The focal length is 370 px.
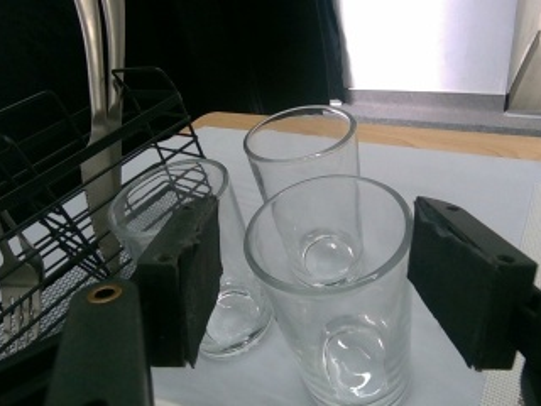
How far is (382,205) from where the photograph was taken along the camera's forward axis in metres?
0.149

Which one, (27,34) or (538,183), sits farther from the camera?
(27,34)

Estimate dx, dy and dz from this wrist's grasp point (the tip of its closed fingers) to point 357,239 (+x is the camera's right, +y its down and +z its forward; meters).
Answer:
(0.028, 0.011, 0.060)

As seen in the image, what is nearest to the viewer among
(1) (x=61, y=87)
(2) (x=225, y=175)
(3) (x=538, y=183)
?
(2) (x=225, y=175)

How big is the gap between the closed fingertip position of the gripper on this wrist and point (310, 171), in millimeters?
75

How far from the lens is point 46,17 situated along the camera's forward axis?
978 mm

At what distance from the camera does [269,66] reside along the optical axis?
1.432m

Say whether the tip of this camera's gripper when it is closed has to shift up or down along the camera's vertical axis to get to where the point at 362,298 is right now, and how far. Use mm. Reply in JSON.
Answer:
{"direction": "down", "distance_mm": 25}

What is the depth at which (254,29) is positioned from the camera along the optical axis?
1.354 meters

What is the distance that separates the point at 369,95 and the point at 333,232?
72.98 inches

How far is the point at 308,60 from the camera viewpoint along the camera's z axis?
135.5 centimetres

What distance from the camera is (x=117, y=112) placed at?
11.30 inches

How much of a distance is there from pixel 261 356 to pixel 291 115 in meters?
0.148

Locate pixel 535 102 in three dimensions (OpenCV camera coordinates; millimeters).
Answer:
(1116, -424, 1498)

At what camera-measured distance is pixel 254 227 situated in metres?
0.150

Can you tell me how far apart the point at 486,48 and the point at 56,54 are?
153.0cm

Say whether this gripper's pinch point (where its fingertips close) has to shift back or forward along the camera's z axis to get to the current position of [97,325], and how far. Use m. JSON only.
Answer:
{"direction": "back", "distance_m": 0.052}

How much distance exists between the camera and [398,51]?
166.4 cm

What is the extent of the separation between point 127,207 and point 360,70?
6.070ft

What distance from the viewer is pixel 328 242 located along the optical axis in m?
0.178

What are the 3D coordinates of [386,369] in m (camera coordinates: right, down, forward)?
(0.049, 0.070, 0.153)

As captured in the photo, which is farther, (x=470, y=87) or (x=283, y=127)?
(x=470, y=87)

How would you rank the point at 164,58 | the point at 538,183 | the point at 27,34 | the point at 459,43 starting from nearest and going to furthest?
the point at 538,183
the point at 27,34
the point at 164,58
the point at 459,43

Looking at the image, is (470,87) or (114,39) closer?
(114,39)

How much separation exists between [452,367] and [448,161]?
0.194 m

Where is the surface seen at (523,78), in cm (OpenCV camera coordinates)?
(118.9, -58.4, 167.2)

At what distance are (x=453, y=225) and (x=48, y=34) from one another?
3.934ft
